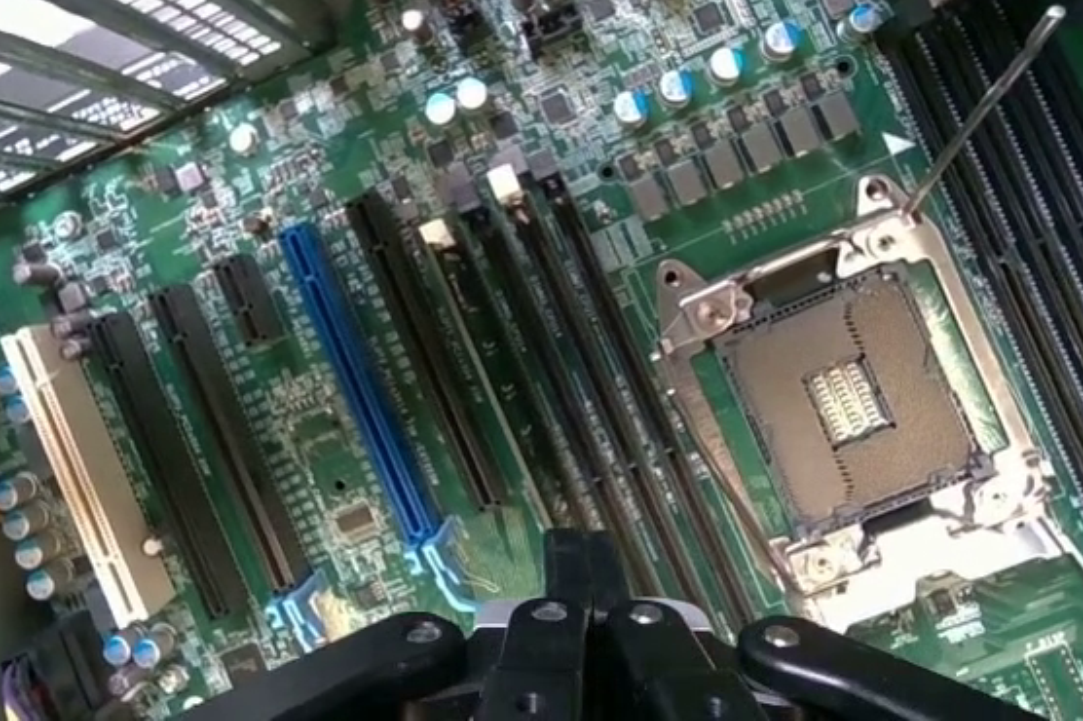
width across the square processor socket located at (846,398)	4.9 cm.
